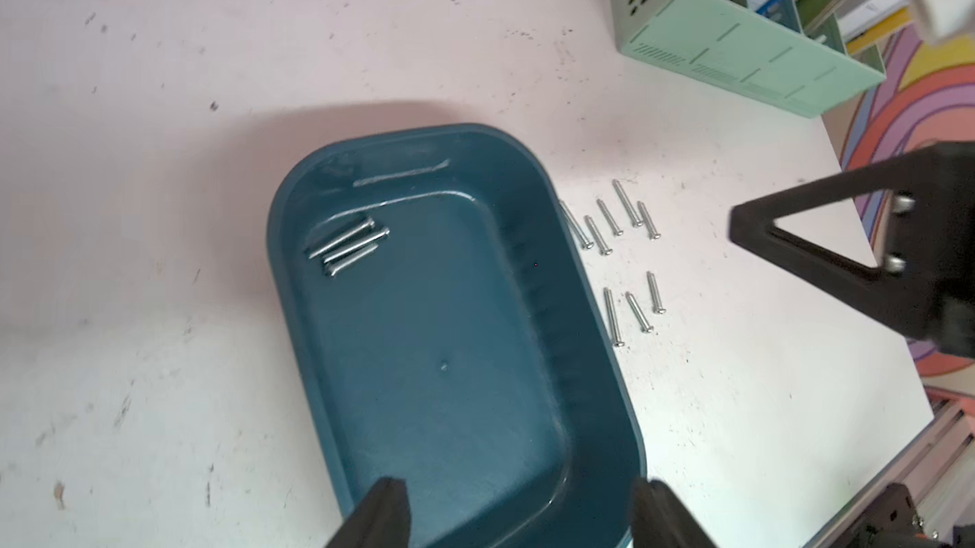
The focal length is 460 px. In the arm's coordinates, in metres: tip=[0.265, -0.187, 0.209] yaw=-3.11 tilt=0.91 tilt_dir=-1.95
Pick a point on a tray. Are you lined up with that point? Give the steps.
Tray: pixel (458, 362)
Where the gripper would land, going straight down: (356, 451)
Error right in the picture ≈ 0.059 m
Error up in the picture ≈ 0.048 m
Picture right, in the arm's axes = (cos(yaw), sin(yaw)) = (cos(-3.11), sin(-3.11)) = (-1.000, -0.032)
Picture up, in the arm's axes = (-sin(yaw), cos(yaw)) = (0.032, -1.000)
Move = error right × picture right + error up × picture up = 0.059 × (-1.000, -0.032) + 0.048 × (0.032, -1.000) = (-0.057, -0.050) m
Goal = tip + move = (0.265, -0.187) + (-0.057, -0.050) = (0.208, -0.237) m
Length of the move = √((-0.057)² + (-0.050)²) = 0.076 m
Lined up (within 0.02 m)? 0.076 ≥ 0.02, so no
